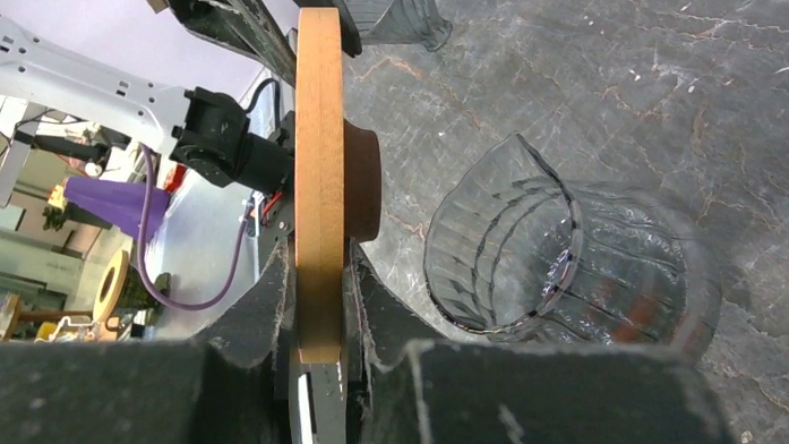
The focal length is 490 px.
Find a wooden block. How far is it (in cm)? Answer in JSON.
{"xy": [318, 156], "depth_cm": 11.8}
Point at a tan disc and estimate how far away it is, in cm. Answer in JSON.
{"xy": [116, 274], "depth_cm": 77.0}
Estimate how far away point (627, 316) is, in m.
0.193
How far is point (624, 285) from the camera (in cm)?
19.2
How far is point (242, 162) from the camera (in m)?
0.559
